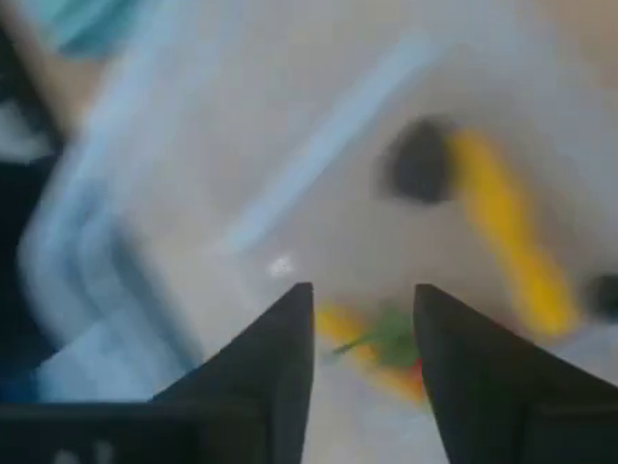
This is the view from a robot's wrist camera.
The spot at column 23, row 38 — depth? In m, please. ~0.251 m
how far away is the spot at column 342, row 202 from the camera in this shot
In m, please. ~0.179 m
Which is nearest the camera out of the spot at column 180, row 243 and the spot at column 374, row 149? the spot at column 374, row 149
